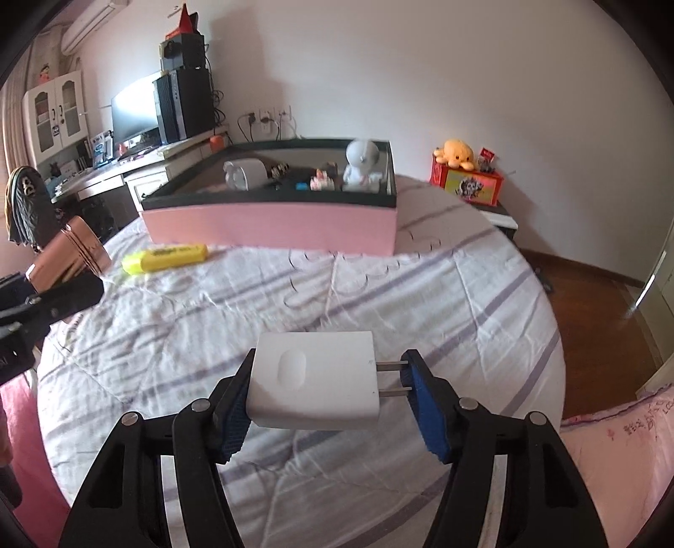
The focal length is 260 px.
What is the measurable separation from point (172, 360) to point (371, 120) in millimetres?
1313

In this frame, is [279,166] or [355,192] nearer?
[355,192]

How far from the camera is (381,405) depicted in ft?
0.42

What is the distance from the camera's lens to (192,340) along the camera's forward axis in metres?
0.16

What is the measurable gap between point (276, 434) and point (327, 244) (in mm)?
162

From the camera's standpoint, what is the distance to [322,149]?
0.38 m

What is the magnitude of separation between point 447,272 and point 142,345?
254 millimetres

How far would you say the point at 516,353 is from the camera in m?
0.14

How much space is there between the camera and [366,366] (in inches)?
3.72

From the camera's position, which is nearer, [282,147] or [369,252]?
[369,252]

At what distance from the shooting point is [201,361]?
0.15 meters

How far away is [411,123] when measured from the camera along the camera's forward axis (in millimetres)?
1051

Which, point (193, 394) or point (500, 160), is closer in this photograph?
point (193, 394)

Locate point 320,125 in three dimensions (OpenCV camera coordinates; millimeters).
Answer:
(-57, -825, 1131)

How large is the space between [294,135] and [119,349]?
1.34 m

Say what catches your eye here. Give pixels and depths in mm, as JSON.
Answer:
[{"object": "white plug adapter", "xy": [314, 380], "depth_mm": 92}, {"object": "striped white quilt", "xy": [295, 294], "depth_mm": 194}, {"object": "orange plush toy", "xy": [464, 163], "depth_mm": 948}]

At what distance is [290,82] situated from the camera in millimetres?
981

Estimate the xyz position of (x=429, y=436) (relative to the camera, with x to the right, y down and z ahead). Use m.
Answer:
(0.033, 0.049, 0.072)
